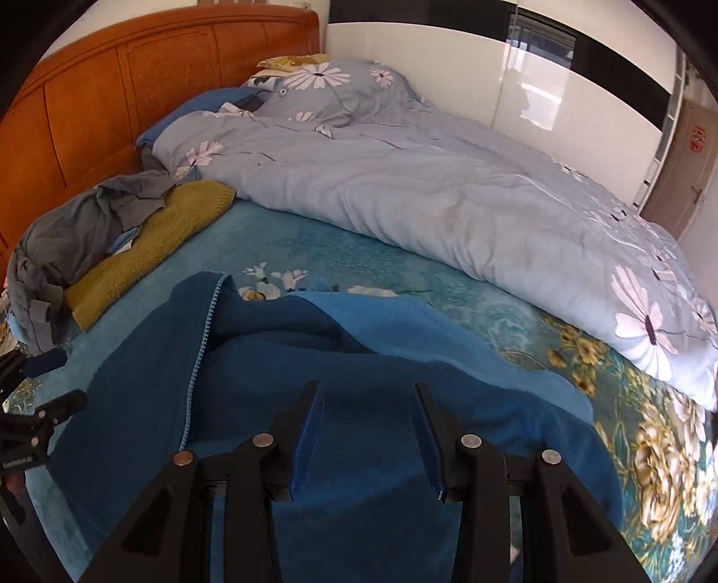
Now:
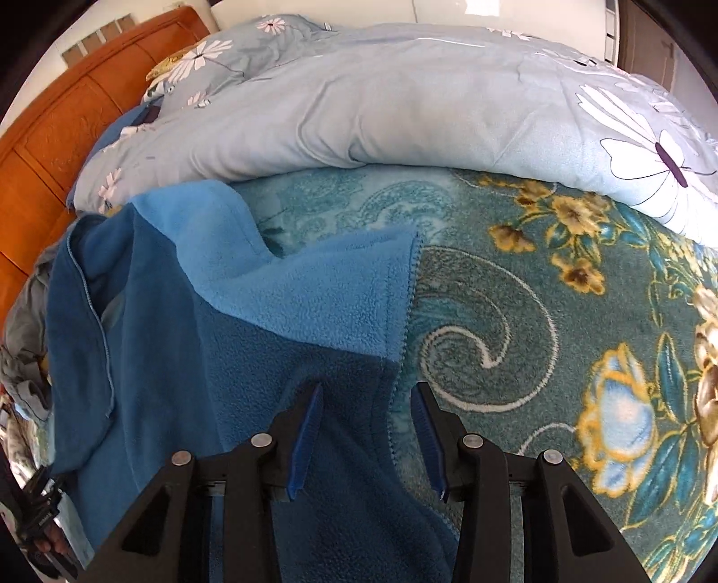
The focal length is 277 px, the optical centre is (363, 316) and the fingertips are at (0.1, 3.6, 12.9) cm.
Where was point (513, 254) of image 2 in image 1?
[556, 367]
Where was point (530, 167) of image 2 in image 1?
[574, 319]
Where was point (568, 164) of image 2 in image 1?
[593, 323]
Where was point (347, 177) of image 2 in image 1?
[473, 285]
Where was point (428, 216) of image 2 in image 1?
[520, 333]
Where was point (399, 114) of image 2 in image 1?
[519, 260]
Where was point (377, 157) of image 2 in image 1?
[498, 283]
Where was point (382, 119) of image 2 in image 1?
[509, 259]
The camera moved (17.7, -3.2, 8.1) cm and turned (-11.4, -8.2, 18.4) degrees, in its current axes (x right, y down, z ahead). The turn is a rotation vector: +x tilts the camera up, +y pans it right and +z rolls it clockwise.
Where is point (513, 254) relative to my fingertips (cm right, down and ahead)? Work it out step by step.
Match in image 1: (556, 367)
Lens distortion: too large to triangulate
Depth by eye ~ 15.8 cm
Right of the camera ~ 9.7 cm
Down from the camera ~ -4.0 cm
Offset = (right, down, depth) - fingertips = (9.7, -4.0, 15.8) - (0.1, 3.6, 12.9) = (9.6, -7.6, 2.9) cm
Between the fingers? no
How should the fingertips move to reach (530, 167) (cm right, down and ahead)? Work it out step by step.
Match in image 1: (574, 319)
Lens distortion: too large to triangulate
Depth by eye ~ 16.4 cm
Right of the camera ~ 13.0 cm
Down from the camera ~ -11.7 cm
Offset = (right, down, depth) - fingertips = (13.0, -11.7, 16.4) - (0.1, 3.6, 12.9) = (12.9, -15.3, 3.5) cm
Between the fingers? no
